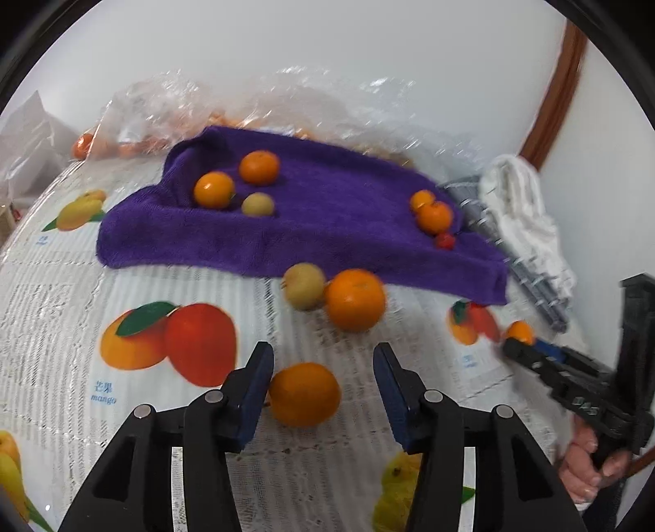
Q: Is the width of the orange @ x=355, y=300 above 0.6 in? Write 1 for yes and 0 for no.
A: 1
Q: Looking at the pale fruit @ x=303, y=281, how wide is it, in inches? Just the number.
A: 1.0
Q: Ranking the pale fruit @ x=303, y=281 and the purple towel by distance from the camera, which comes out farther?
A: purple towel
